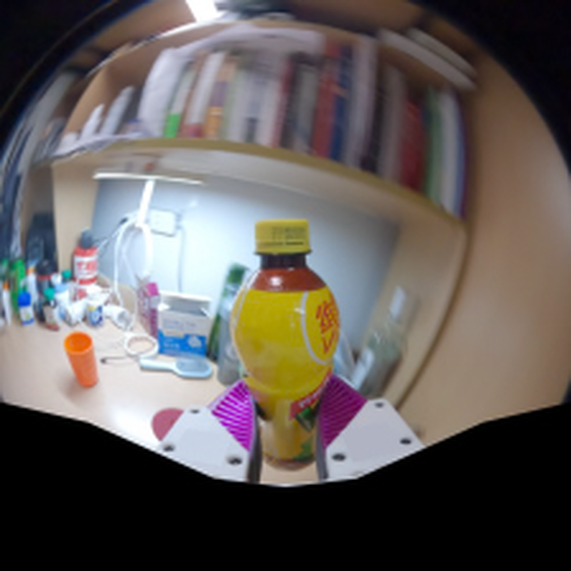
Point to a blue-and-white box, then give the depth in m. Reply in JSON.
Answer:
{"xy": [184, 325], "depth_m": 0.471}

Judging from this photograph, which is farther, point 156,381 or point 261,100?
point 156,381

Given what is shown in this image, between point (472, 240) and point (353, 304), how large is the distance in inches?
18.35

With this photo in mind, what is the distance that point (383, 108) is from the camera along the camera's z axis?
245mm

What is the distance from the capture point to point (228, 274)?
0.485 m

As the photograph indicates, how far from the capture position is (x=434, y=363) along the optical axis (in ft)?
1.071

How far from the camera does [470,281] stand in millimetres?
282

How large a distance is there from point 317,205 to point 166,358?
58.8cm

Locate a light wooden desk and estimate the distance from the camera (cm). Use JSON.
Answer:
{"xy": [115, 404], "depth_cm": 27.2}

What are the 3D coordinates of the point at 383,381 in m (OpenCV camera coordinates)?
(0.212, 0.213, 0.423)

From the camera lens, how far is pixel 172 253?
26.57 inches

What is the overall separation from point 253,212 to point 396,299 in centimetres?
46.5

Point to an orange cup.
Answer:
(82, 358)

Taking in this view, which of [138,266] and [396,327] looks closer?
[396,327]

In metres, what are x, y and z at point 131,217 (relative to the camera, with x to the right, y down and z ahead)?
(-0.502, -0.214, 0.564)

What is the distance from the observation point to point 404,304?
15.57 inches

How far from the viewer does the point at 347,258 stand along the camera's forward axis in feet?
2.203

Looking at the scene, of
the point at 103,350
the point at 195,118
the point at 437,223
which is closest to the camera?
the point at 195,118

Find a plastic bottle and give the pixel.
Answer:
[284,327]

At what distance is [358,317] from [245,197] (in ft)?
1.739

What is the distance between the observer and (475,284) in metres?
0.268
